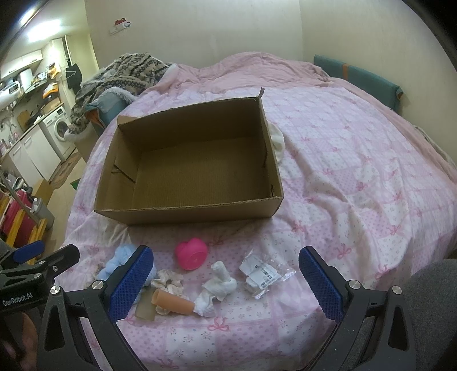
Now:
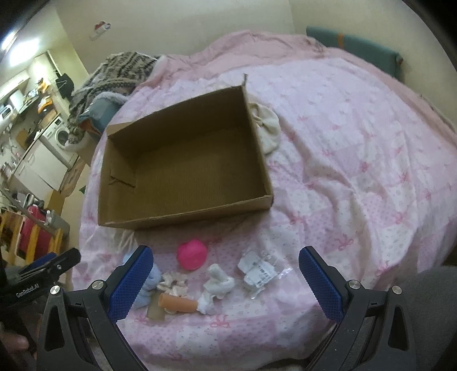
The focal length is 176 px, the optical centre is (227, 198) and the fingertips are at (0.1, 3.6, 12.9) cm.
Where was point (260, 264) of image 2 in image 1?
[263, 267]
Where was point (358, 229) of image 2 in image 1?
[356, 239]
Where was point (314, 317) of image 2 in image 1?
[315, 323]
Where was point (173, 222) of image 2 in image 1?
[172, 221]
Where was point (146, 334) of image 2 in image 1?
[132, 335]
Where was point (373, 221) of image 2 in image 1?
[370, 231]
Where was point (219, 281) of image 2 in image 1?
[222, 280]
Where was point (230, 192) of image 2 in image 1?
[234, 196]
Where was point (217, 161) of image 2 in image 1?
[223, 166]
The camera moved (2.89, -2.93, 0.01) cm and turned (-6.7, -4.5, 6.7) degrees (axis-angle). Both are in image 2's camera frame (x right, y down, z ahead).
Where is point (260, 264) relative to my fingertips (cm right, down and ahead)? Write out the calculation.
In image 1: (263, 267)
Lens distortion: small
With the camera's turn undone = (263, 267) rotated by (6.7, 4.5, -6.7) degrees = (283, 240)
Shift in y = 240 - 264 = -24 px
Pixels from centre = 240 - 198 = 42 px
Depth = (focal length * move down - pixels from centre * move ahead) / shift = (176 * (-2.93) - 42 * 0.01) / (-24) = (-515.68 - 0.42) / (-24) = -516.1 / (-24) = 21.5 cm
Right of the camera ~ 4.3 cm
Down from the camera ~ 8.7 cm
Offset = (right, down, depth) - fingertips = (4.3, 8.7, 21.5) - (0.1, 3.6, 12.9) = (4.2, 5.1, 8.6) cm
Would the fingertips close on that exact spot? no
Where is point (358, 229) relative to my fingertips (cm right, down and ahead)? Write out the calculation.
In image 1: (356, 239)
Lens distortion: significant, but it mostly cancels in the depth
With the camera's turn undone = (356, 239) rotated by (6.7, 4.5, -6.7) degrees = (379, 203)
Shift in y = 203 - 229 = -26 px
Pixels from centre = 203 - 198 = 5 px
Depth = (focal length * move down - pixels from centre * move ahead) / shift = (176 * (-2.93) - 5 * 0.01) / (-26) = (-515.68 - 0.05) / (-26) = -515.73 / (-26) = 19.8 cm
Right of the camera ~ 18.9 cm
Down from the camera ~ 4.5 cm
Offset = (right, down, depth) - fingertips = (18.9, 4.5, 19.8) - (0.1, 3.6, 12.9) = (18.8, 0.9, 6.9) cm
Would the fingertips close on that exact spot? no
